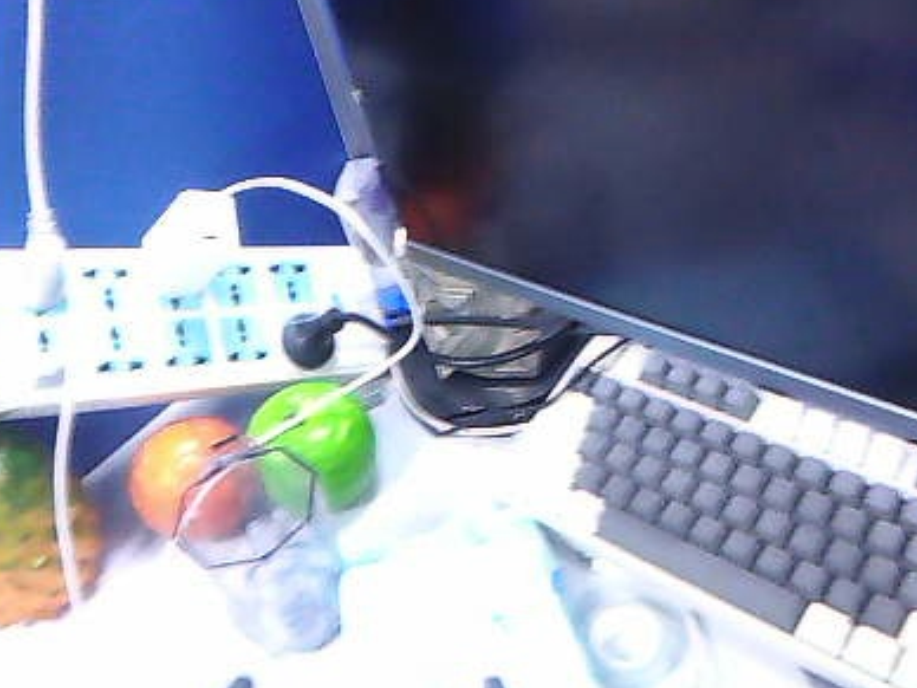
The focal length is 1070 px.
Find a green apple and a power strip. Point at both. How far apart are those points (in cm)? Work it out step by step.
Green apple: at (329, 440), depth: about 65.9 cm
Power strip: at (147, 329), depth: about 67.6 cm
Gap in the image plane: about 13.4 cm
Depth gap = 67.6 - 65.9 = 1.7 cm
Straight-line distance = sqrt(gap in the image plane^2 + depth gap^2) = sqrt(13.4^2 + 1.7^2) = 13.5 cm
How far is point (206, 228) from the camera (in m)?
0.664
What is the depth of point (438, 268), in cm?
59.7
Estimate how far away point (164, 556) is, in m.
0.700
